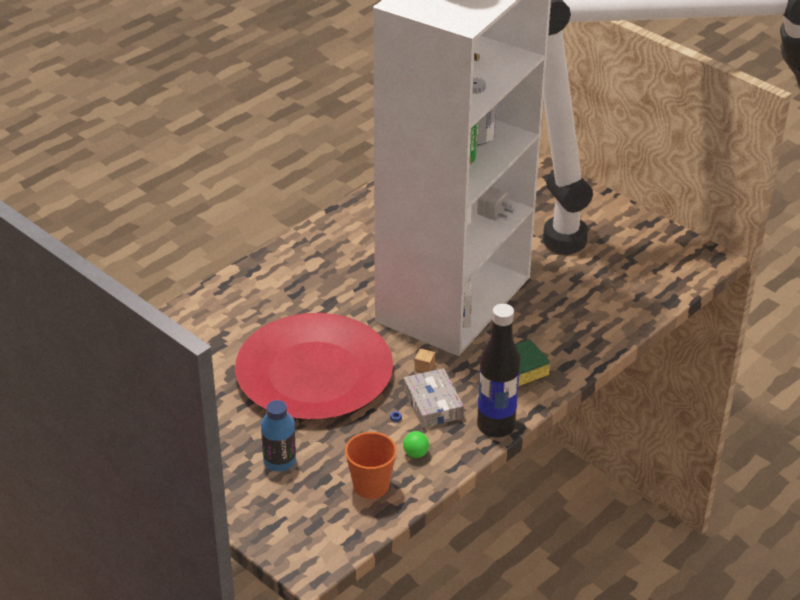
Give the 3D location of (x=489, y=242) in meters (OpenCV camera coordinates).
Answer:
(0.145, -0.093, 2.564)

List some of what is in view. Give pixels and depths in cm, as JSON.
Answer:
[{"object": "bottle", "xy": [499, 377], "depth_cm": 235.7}, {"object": "cup", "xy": [371, 463], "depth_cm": 236.3}]

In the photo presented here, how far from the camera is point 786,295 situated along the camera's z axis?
12.543ft

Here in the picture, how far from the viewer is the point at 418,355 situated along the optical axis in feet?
8.34

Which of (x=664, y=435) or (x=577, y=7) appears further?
(x=664, y=435)

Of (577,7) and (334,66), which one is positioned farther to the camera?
(334,66)

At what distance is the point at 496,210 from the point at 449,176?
23.9cm

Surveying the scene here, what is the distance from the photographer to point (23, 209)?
13.359 ft

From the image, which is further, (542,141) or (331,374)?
(542,141)

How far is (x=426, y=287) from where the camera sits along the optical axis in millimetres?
2532

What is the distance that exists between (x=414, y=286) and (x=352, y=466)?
0.38m

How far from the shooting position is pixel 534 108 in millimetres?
2518

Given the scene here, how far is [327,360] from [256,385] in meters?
0.13

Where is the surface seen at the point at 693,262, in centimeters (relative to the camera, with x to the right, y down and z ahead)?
(51.5, -6.6, 277.5)

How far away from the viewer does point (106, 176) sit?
4187 millimetres

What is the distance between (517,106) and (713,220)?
48.2cm

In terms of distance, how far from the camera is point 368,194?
9.596ft

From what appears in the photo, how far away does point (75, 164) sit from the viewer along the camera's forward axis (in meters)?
4.23
